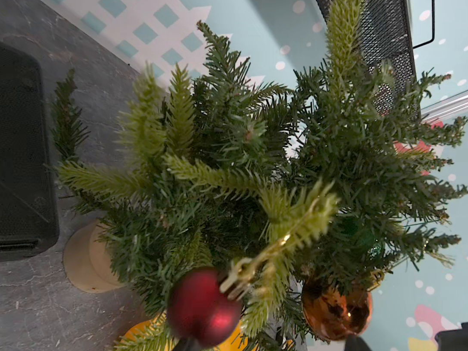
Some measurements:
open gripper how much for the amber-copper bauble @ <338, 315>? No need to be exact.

4 centimetres

